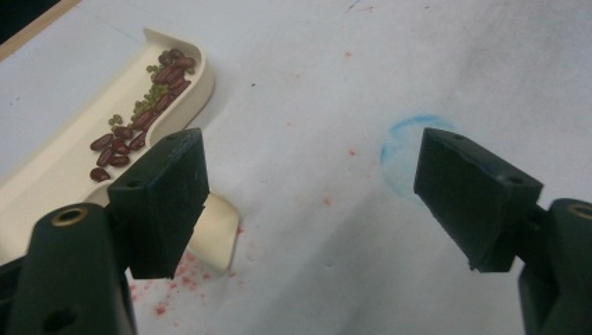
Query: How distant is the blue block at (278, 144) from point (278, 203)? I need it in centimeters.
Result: Blue block not visible.
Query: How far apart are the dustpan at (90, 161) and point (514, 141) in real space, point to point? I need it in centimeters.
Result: About 24.8 centimeters.
